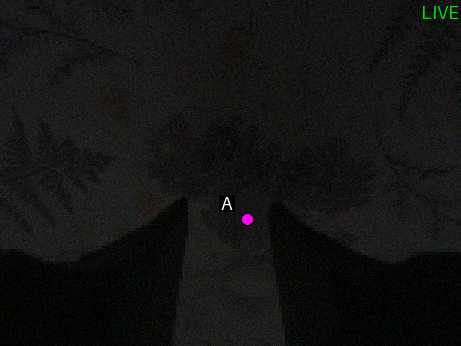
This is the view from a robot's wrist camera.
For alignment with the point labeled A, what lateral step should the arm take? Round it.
1 cm right
